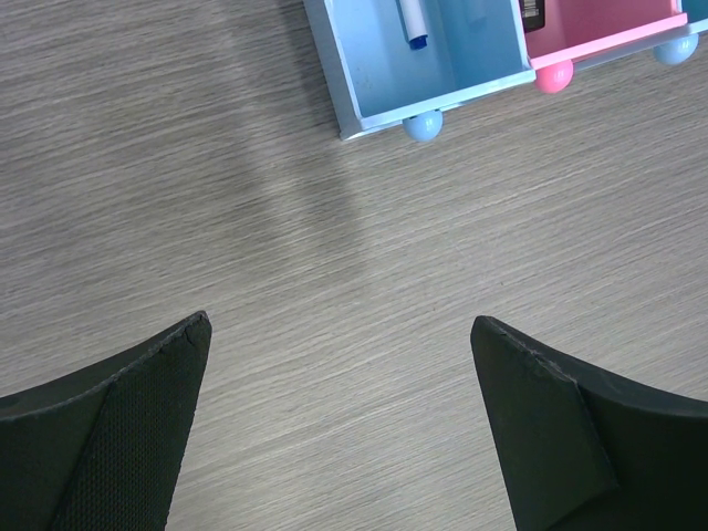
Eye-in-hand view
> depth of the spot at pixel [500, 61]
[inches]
7.6 inches.
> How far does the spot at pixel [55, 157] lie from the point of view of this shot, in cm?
21.4 centimetres.
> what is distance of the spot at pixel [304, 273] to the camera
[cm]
25.1 centimetres.
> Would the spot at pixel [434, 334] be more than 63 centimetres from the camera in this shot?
No.
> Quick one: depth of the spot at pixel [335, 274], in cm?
25.5 centimetres.
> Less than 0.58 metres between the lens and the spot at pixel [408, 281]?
Yes.
